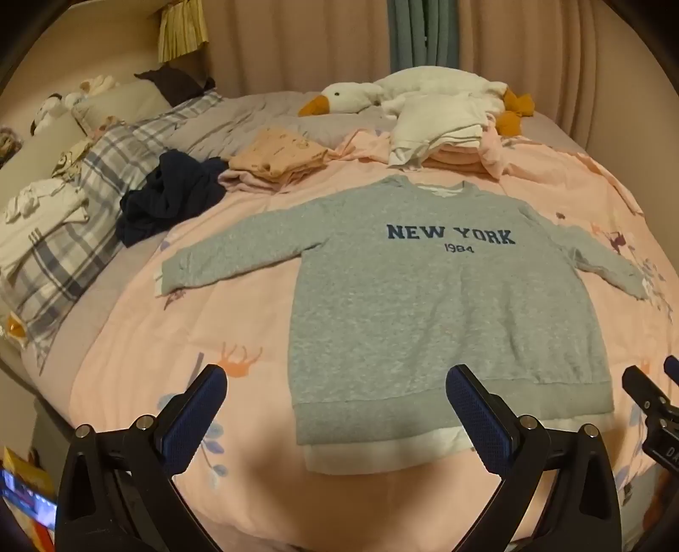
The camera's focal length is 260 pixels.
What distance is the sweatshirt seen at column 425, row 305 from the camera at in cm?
29.6 cm
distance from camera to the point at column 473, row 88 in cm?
60.0 cm
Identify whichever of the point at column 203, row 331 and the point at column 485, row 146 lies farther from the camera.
the point at column 485, row 146
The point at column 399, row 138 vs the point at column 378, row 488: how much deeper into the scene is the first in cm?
36.4 cm
